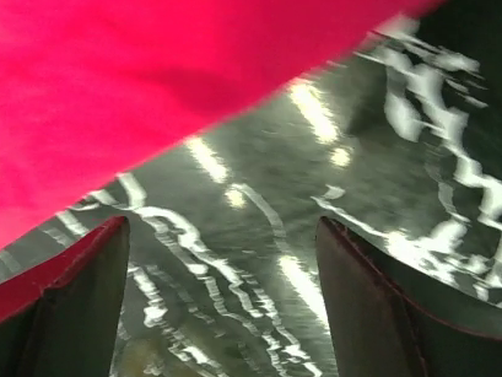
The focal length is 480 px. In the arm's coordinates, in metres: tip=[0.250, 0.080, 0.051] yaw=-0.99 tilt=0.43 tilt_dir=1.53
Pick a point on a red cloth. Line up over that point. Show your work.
Red cloth: pixel (41, 23)
Going straight down, the gripper lands at: (260, 159)
Offset right in the picture ≈ -0.080 m
Offset up in the picture ≈ 0.045 m
Picture right, in the arm's axes = (cos(yaw), sin(yaw)) = (cos(-0.99), sin(-0.99)) = (0.549, -0.836)
Picture up, in the arm's axes = (-sin(yaw), cos(yaw)) = (0.836, 0.549)
Move = offset right × picture right + offset up × picture up = -0.080 × (0.549, -0.836) + 0.045 × (0.836, 0.549) = (-0.006, 0.092) m
Goal = tip + move = (0.250, 0.080) + (-0.006, 0.092) = (0.244, 0.172) m
Length of the move = √((-0.006)² + 0.092²) = 0.092 m
Lined up to begin with (within 0.02 m)? 0.092 ≥ 0.02, so no
